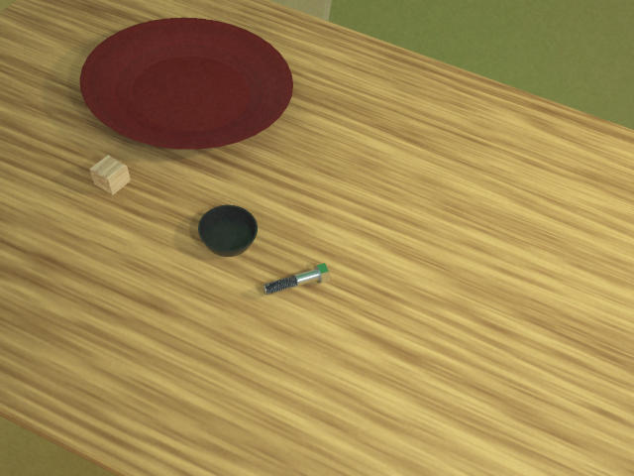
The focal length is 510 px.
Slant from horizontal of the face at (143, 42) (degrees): 27 deg
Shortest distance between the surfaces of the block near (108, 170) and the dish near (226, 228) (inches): 3.3 inches
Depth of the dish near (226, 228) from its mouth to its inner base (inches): 0.4 inches
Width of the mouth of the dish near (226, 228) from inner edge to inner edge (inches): 1.9 inches
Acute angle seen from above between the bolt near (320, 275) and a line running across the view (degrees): 23 deg
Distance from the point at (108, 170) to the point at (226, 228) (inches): 4.6 inches
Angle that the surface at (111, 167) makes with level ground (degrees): 1 deg
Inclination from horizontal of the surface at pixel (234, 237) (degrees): 0 deg
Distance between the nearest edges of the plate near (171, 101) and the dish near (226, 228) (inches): 2.5 inches
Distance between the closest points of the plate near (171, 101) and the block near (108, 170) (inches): 1.0 inches
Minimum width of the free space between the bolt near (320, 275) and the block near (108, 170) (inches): 6.5 inches
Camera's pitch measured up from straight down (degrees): 37 deg
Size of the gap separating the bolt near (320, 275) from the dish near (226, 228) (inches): 1.4 inches
